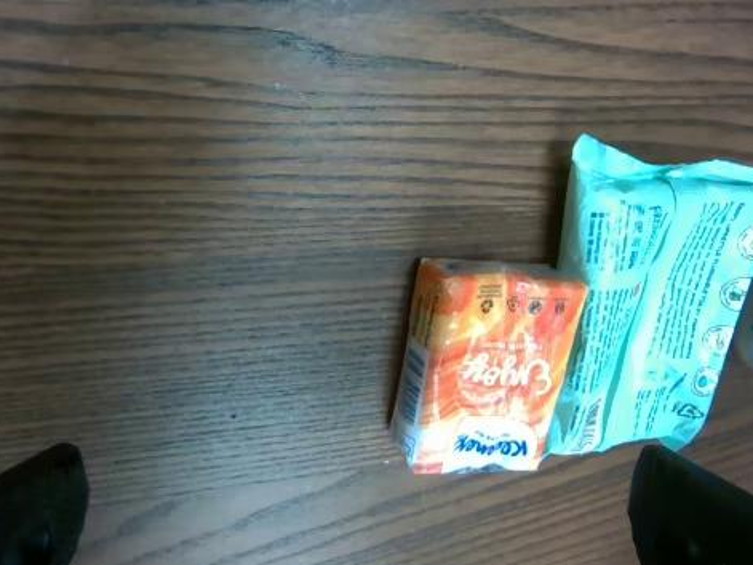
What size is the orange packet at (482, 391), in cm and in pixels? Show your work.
Real size ~ 7.5 cm
Opposite edges: (470, 470), (504, 264)
Apparent size = sqrt((504 - 470)**2 + (470 - 264)**2) = 209 px
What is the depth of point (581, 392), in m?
0.19
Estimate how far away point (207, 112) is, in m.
0.15
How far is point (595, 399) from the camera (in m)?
0.19
